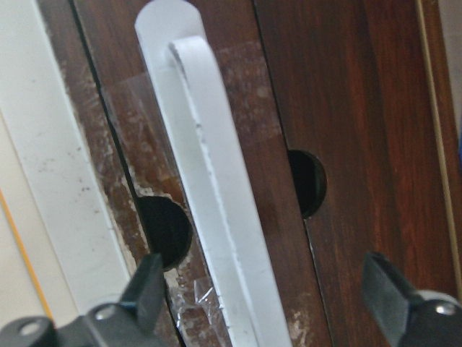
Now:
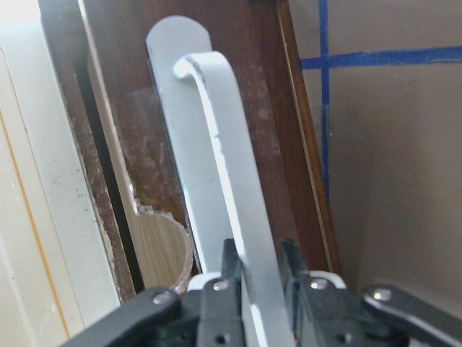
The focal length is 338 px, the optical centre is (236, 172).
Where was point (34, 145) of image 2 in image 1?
[5, 110]
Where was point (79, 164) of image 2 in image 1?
[79, 139]
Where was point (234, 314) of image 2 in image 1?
on the gripper
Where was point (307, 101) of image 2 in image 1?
[442, 27]
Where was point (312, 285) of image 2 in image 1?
on the gripper
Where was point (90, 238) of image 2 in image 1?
[105, 255]
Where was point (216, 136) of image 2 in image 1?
moved
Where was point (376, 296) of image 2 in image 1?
on the gripper
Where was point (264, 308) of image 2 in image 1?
out of view
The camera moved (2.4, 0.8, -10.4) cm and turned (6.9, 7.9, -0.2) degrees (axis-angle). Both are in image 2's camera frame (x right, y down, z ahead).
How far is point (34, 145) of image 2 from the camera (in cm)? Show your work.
Match in image 1: (5, 110)
Lens distortion: small
Without the rotation = (5, 110) rotated by (-6.9, -7.9, 0.2) degrees = (-66, 146)
Shift in x = -66 - 34 = -100 px
Pixels from centre = -66 - 236 = -302 px
Depth = (focal length × move right - pixels from centre × move ahead) / shift = (338 × 2.4 - (-302) × (-10.4)) / (-100) = (811.2 - 3140.8) / (-100) = -2329.6 / (-100) = 23.3 cm
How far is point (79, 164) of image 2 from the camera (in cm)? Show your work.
Match in image 1: (79, 139)
Lens distortion: small
Without the rotation = (79, 139) rotated by (-6.9, -7.9, 0.2) degrees = (19, 178)
Shift in x = 19 - 79 = -60 px
Pixels from centre = 19 - 236 = -217 px
Depth = (focal length × move right - pixels from centre × move ahead) / shift = (338 × 2.4 - (-217) × (-10.4)) / (-60) = (811.2 - 2256.8) / (-60) = -1445.6 / (-60) = 24.1 cm
